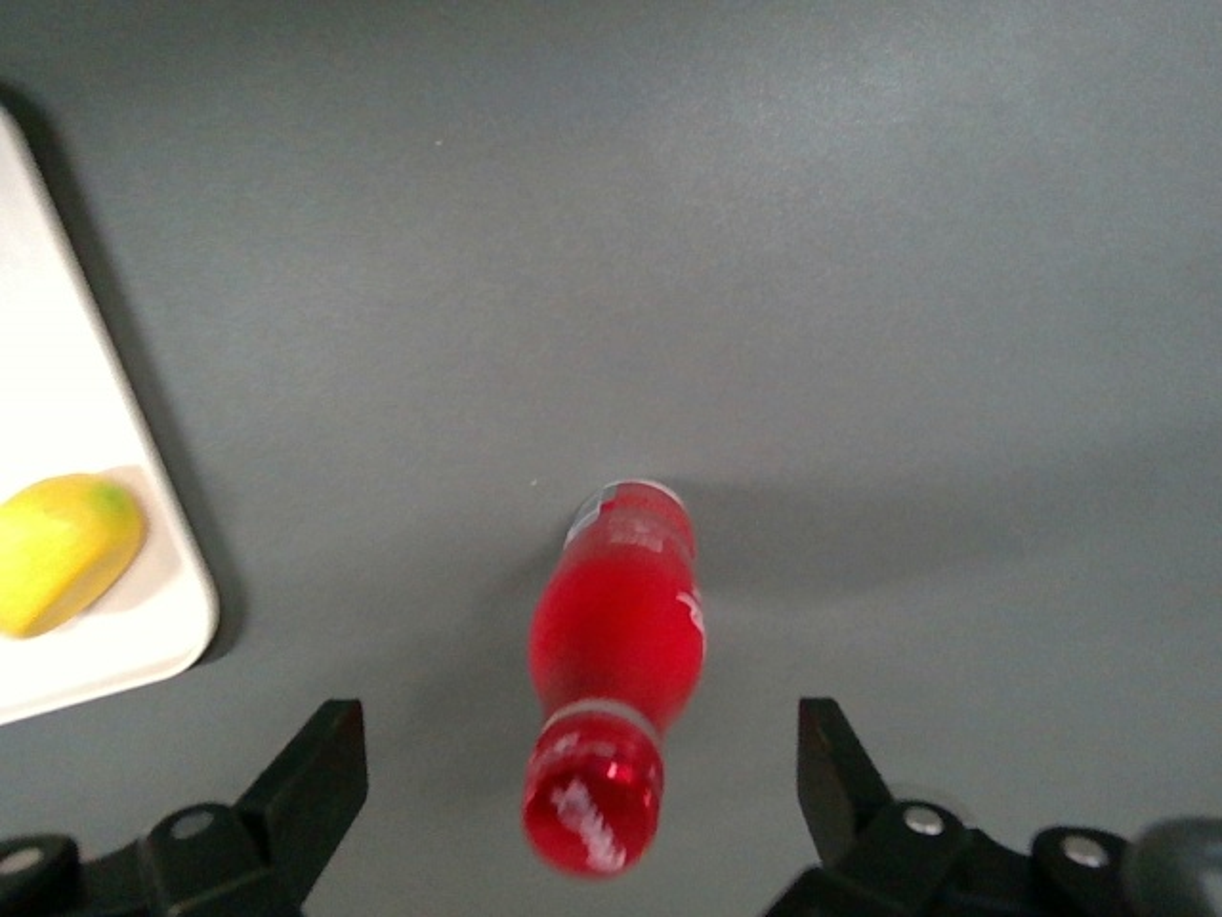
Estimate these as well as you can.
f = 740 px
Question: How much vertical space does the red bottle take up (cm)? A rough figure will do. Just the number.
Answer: 18

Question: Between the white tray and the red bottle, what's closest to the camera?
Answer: red bottle

